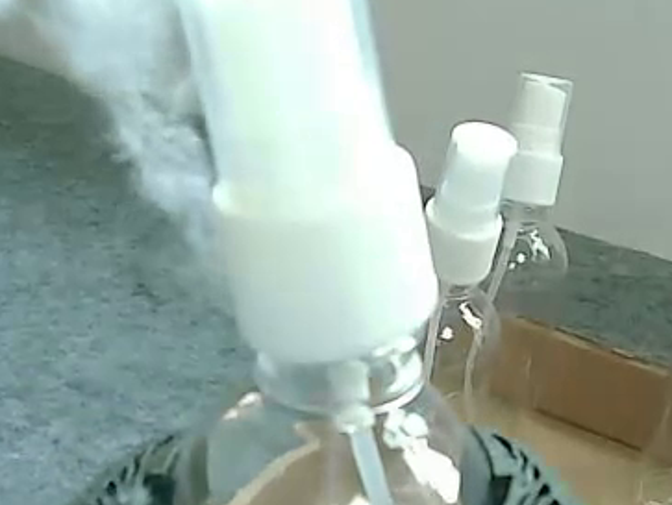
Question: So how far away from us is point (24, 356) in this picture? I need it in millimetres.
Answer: Maybe 363 mm.

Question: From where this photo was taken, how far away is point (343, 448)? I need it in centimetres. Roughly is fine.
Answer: Approximately 10 cm.

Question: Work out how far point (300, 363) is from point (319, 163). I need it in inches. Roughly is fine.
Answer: Around 1 in, point to point.

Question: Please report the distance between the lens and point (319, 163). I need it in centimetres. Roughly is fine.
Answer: Depth: 8 cm.

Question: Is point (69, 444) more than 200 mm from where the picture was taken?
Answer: Yep.

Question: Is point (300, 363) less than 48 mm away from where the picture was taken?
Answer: Nope.

